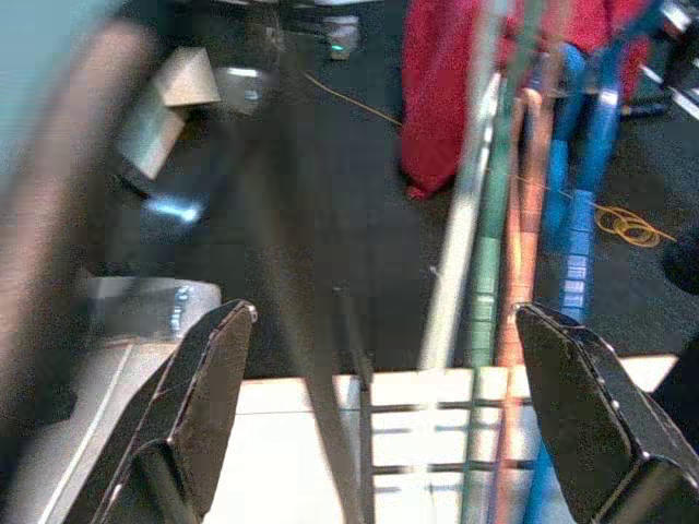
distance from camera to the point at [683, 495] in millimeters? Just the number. 66
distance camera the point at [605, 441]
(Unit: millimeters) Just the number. 74
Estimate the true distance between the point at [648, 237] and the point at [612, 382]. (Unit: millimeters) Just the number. 1225
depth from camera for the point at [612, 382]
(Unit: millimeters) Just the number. 77
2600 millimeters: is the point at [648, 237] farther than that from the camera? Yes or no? No
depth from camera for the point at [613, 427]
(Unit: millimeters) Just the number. 72
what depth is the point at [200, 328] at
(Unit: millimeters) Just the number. 91
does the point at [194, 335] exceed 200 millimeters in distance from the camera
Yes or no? No
